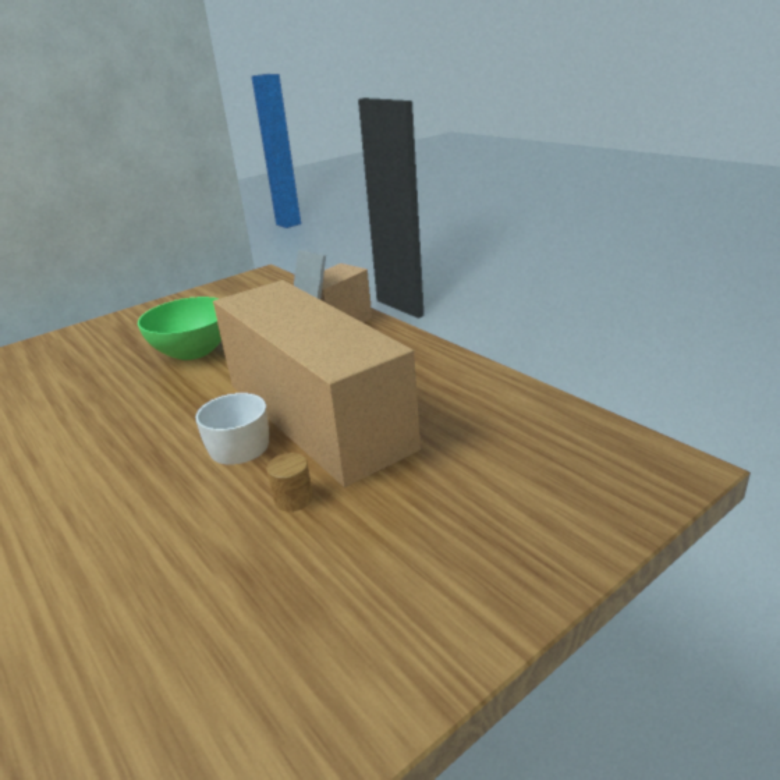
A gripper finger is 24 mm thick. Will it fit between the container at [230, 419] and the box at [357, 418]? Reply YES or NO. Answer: NO
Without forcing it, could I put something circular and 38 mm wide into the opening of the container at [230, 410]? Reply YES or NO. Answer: YES
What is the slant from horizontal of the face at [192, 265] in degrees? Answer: 90
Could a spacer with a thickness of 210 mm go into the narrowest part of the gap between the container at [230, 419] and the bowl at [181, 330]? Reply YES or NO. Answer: NO
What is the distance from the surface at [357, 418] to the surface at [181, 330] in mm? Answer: 373
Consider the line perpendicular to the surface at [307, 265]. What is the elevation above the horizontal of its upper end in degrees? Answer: 21
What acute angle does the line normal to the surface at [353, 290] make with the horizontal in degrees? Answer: 0
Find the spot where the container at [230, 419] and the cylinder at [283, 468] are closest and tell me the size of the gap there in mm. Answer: 53
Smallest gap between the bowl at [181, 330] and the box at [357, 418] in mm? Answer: 61
